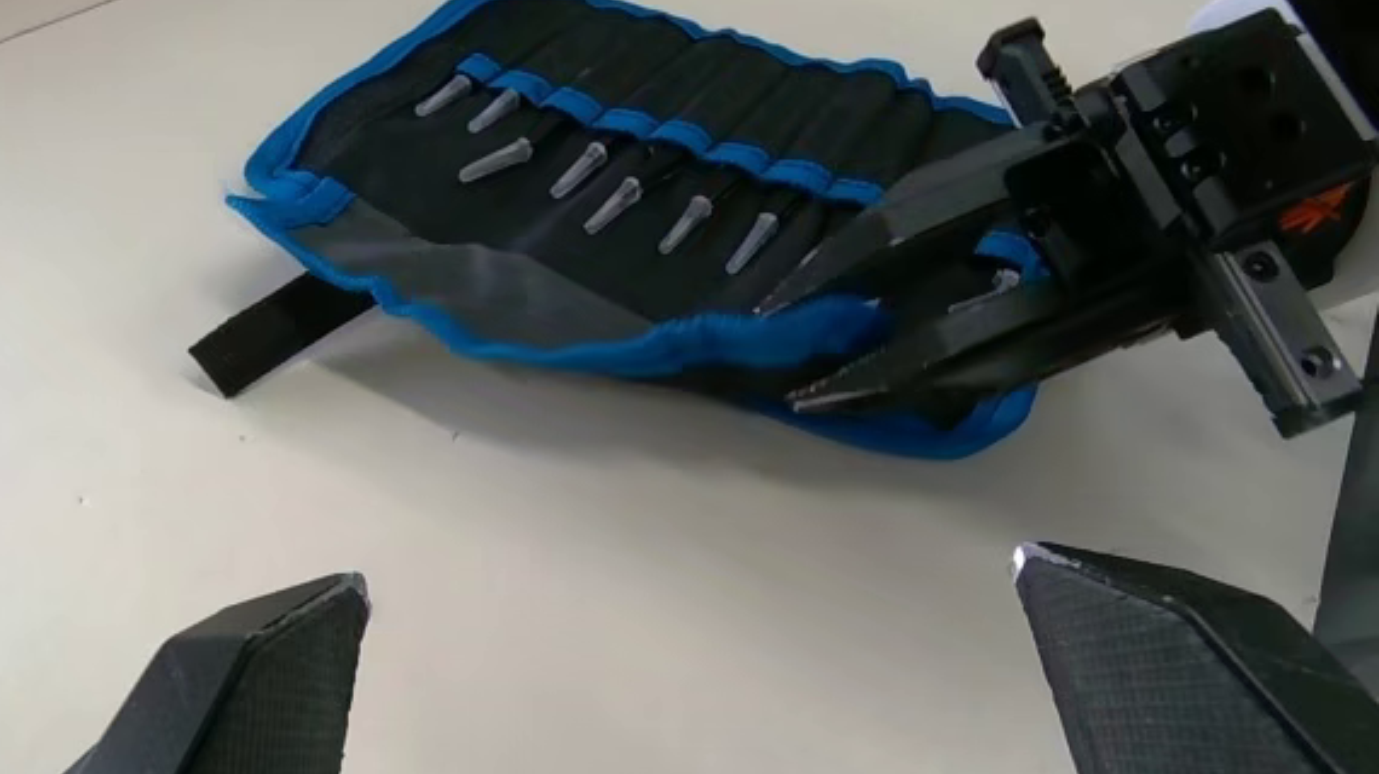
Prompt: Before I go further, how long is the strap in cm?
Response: 4.1

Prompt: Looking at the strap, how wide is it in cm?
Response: 1.7

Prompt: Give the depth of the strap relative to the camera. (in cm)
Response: 23.9

